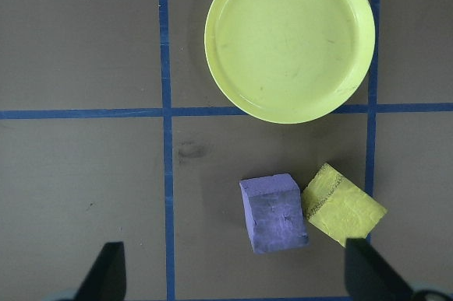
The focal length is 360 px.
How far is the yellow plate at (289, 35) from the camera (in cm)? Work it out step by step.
Actual span ≈ 18.5 cm
Opposite edges: (204, 37), (375, 37)
Span in the image = 375 − 204 = 171 px
Distance from the camera = focal length × actual span / span in the image = 360 × 18.5 / 171 = 38.9 cm
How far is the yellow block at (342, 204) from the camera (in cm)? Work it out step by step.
Actual span ≈ 5.9 cm
Opposite edges: (322, 231), (357, 185)
Span in the image = √((357 − 322)² + (231 − 185)²) = 58 px
Distance from the camera = focal length × actual span / span in the image = 360 × 5.9 / 58 = 36.6 cm
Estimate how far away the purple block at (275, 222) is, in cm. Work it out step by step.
Actual span ≈ 8.1 cm
Opposite edges: (268, 176), (280, 250)
Span in the image = √((280 − 268)² + (250 − 176)²) = 75 px
Distance from the camera = focal length × actual span / span in the image = 360 × 8.1 / 75 = 38.9 cm
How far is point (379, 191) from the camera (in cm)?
42.8
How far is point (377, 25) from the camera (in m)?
0.405
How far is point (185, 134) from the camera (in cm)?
41.9
